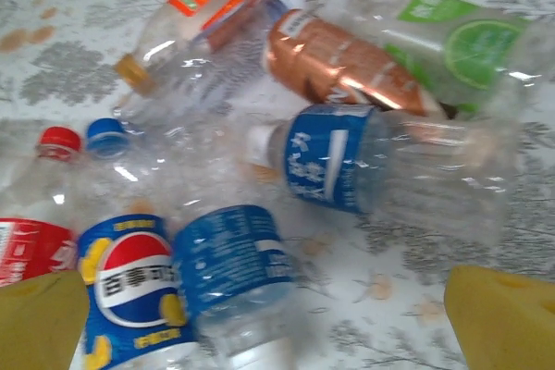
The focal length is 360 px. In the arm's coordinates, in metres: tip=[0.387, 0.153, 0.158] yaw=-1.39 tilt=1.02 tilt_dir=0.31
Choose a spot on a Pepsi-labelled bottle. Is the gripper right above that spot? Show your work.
Pepsi-labelled bottle: at (135, 291)
Spot straight below the gripper: (313, 335)
Error right in the image ≈ -0.086 m
Error up in the image ≈ 0.019 m
Image right, in the arm's axes = (cos(yaw), sin(yaw)) = (cos(-1.39), sin(-1.39)) = (0.180, -0.984)
Image up, in the arm's axes = (-sin(yaw), cos(yaw)) = (0.984, 0.180)
Move = error right · image right + error up · image up = -0.086 · (0.180, -0.984) + 0.019 · (0.984, 0.180) = (0.003, 0.088) m
Goal = tip + move = (0.387, 0.153) + (0.003, 0.088) = (0.390, 0.241) m
Length of the move = √(0.003² + 0.088²) = 0.088 m
Lined up (within 0.02 m)? 0.088 ≥ 0.02, so no
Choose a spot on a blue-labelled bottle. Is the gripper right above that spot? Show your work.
Blue-labelled bottle: at (231, 267)
Spot straight below the gripper: (313, 335)
Error right in the image ≈ -0.032 m
Error up in the image ≈ 0.026 m
Image right, in the arm's axes = (cos(yaw), sin(yaw)) = (cos(-1.39), sin(-1.39)) = (0.180, -0.984)
Image up, in the arm's axes = (-sin(yaw), cos(yaw)) = (0.984, 0.180)
Move = error right · image right + error up · image up = -0.032 · (0.180, -0.984) + 0.026 · (0.984, 0.180) = (0.020, 0.036) m
Goal = tip + move = (0.387, 0.153) + (0.020, 0.036) = (0.407, 0.189) m
Length of the move = √(0.020² + 0.036²) = 0.041 m
Lined up (within 0.02 m)? 0.041 ≥ 0.02, so no
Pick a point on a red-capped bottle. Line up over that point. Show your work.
Red-capped bottle: at (18, 222)
Spot straight below the gripper: (313, 335)
Error right in the image ≈ -0.171 m
Error up in the image ≈ 0.063 m
Image right, in the arm's axes = (cos(yaw), sin(yaw)) = (cos(-1.39), sin(-1.39)) = (0.180, -0.984)
Image up, in the arm's axes = (-sin(yaw), cos(yaw)) = (0.984, 0.180)
Move = error right · image right + error up · image up = -0.171 · (0.180, -0.984) + 0.063 · (0.984, 0.180) = (0.031, 0.180) m
Goal = tip + move = (0.387, 0.153) + (0.031, 0.180) = (0.418, 0.333) m
Length of the move = √(0.031² + 0.180²) = 0.183 m
Lined up before the move (within 0.02 m)? 0.183 ≥ 0.02, so no
